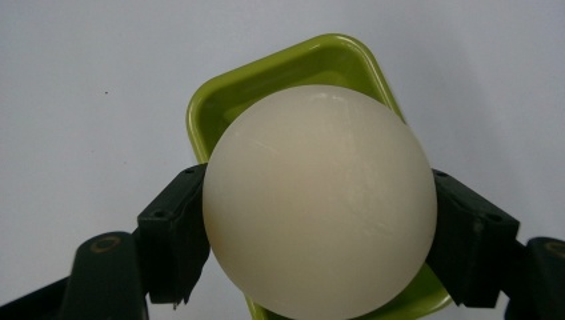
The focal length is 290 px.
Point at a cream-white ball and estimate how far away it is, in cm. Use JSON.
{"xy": [320, 204], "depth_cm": 6.8}
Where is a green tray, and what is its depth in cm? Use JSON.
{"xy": [328, 60], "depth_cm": 14.3}
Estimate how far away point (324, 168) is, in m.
0.069
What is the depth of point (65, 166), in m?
0.173
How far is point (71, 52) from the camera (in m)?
0.185
